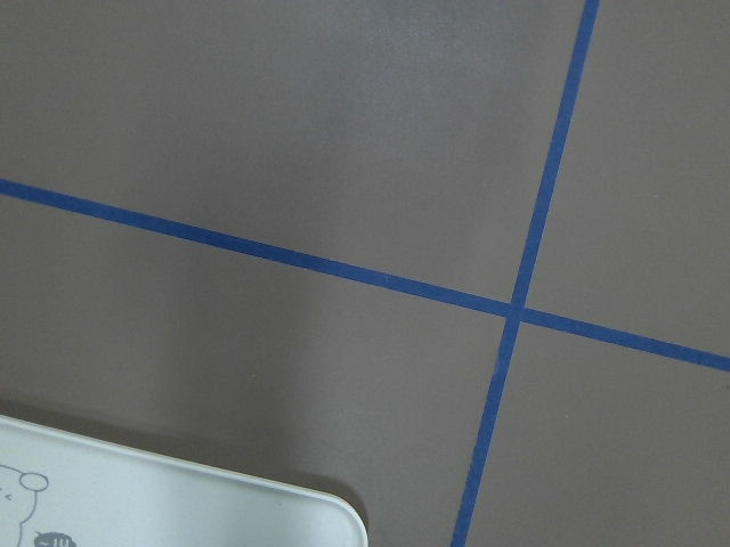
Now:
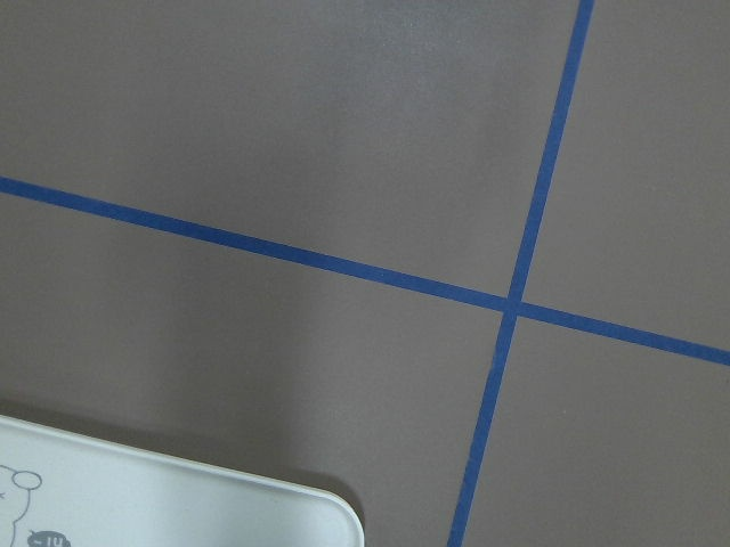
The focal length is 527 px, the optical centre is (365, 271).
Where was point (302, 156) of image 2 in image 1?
[309, 163]
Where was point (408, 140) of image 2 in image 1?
[413, 148]
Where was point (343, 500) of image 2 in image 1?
[347, 503]
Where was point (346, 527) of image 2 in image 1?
[349, 529]
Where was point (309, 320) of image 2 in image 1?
[314, 325]
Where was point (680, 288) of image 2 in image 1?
[681, 295]
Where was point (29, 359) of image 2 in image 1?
[36, 361]
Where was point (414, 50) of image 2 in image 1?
[420, 59]
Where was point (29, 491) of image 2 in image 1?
[35, 493]
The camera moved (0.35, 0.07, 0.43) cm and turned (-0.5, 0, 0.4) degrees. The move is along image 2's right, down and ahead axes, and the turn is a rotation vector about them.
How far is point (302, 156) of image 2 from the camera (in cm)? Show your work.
Same point in image 1: (309, 163)
Lens distortion: small
Without the rotation = (309, 163) rotated by (0.5, 0, -0.4) degrees = (308, 159)
Disparity in x = 308 - 302 = 6 px, too small to triangulate
Estimated depth ≈ 35.4 cm
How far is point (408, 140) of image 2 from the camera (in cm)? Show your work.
Same point in image 1: (413, 148)
Lens distortion: small
Without the rotation = (413, 148) rotated by (0.5, 0, -0.4) degrees = (412, 143)
Disparity in x = 412 - 408 = 4 px, too small to triangulate
Estimated depth ≈ 35.7 cm
